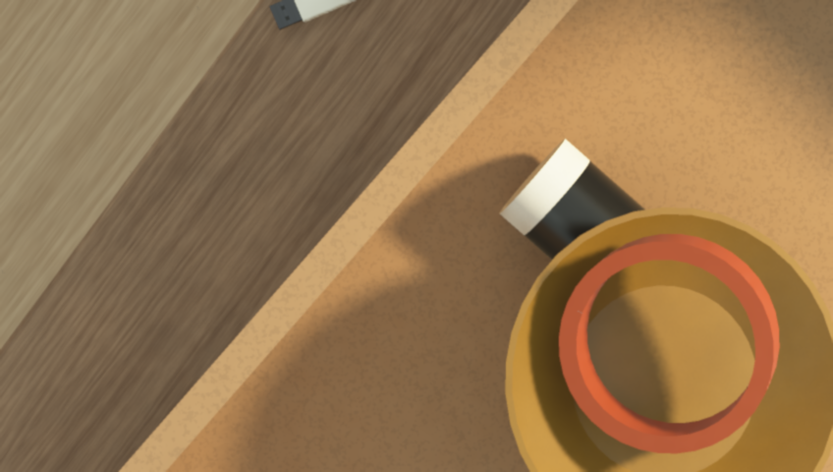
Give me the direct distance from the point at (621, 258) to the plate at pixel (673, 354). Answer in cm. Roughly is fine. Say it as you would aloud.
Seven centimetres.
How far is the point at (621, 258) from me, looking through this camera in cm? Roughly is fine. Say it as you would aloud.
Eighty centimetres.
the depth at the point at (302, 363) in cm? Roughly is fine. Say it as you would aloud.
Ninety centimetres.
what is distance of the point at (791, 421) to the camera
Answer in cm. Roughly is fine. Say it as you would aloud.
Eighty-four centimetres.
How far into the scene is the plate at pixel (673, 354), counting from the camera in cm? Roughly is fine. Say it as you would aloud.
Eighty-five centimetres.
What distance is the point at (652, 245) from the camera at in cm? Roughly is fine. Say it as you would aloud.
Eighty centimetres.
